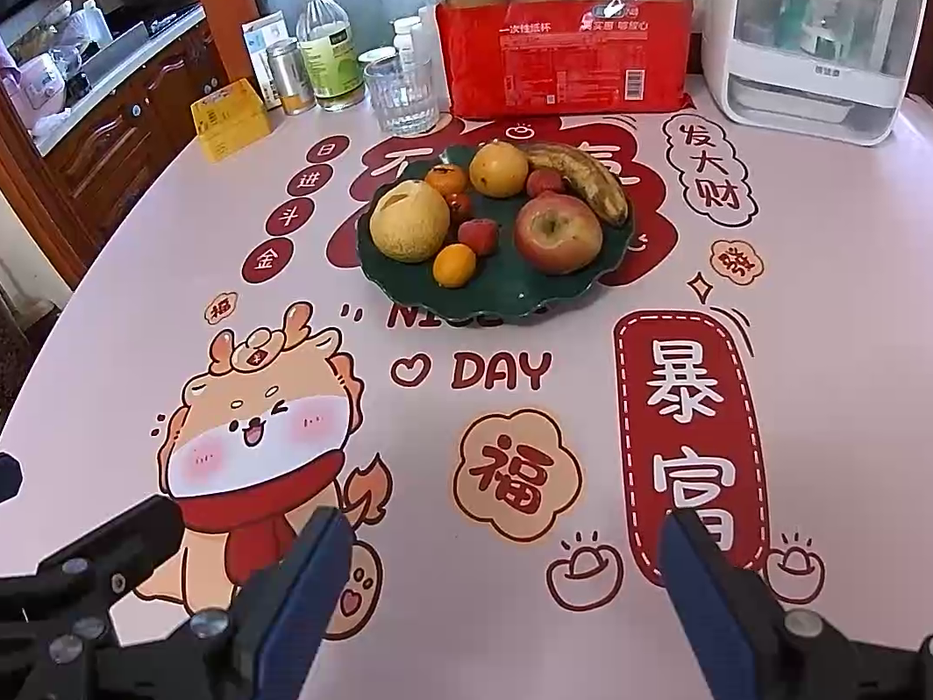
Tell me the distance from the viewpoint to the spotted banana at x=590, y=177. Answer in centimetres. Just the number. 43.9
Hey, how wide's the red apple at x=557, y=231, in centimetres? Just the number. 6.8
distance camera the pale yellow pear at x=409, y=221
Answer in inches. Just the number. 16.1
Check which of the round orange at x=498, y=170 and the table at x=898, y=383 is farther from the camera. round orange
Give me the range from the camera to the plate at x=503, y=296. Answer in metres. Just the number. 0.419
